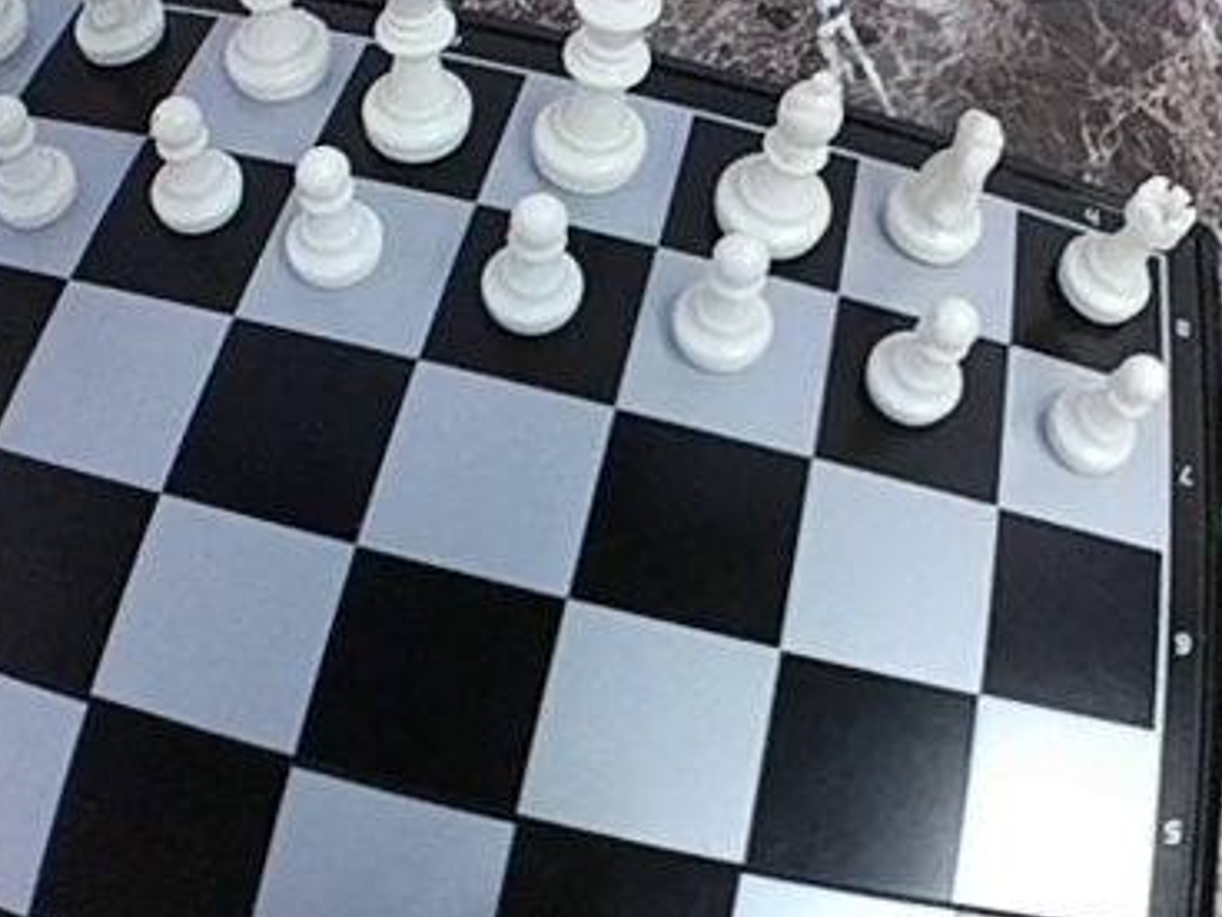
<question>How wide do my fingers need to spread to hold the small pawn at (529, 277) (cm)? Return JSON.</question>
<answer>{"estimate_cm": 1.4}</answer>
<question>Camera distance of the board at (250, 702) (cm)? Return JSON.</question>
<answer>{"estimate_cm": 14.7}</answer>
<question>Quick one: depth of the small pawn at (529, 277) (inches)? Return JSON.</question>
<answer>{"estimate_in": 6.6}</answer>
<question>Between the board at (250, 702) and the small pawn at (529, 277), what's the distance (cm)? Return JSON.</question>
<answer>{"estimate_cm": 7.4}</answer>
